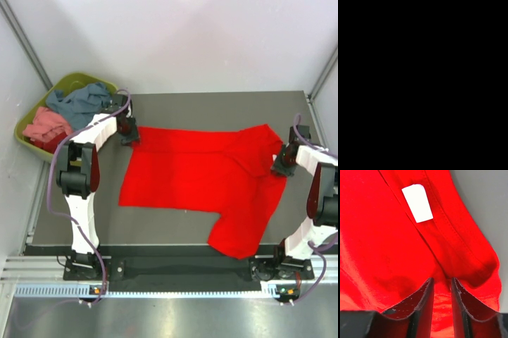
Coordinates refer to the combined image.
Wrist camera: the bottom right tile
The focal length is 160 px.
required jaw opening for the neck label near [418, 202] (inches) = 0.6
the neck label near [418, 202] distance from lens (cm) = 11.4
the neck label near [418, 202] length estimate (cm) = 2.6
